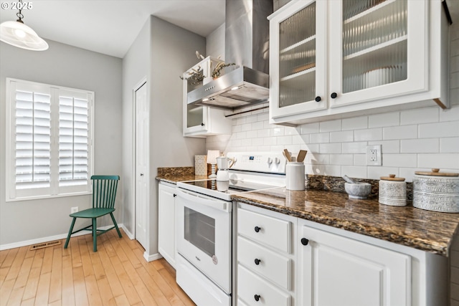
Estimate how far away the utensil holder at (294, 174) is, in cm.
153.8
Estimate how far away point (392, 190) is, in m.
1.084
